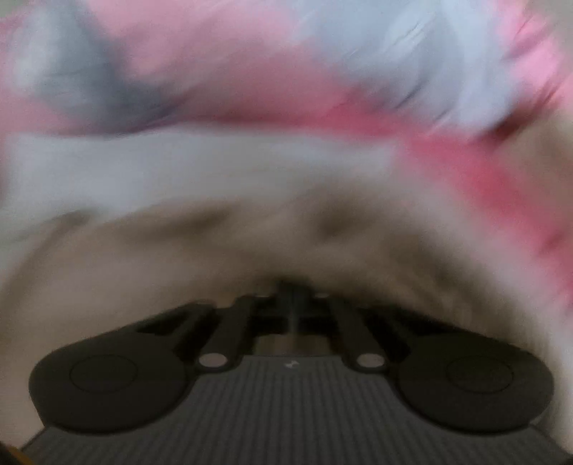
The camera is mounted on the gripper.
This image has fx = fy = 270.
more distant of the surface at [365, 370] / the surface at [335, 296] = The surface at [335, 296]
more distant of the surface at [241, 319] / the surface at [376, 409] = The surface at [241, 319]
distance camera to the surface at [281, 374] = 2 inches
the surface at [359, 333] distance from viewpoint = 3 inches
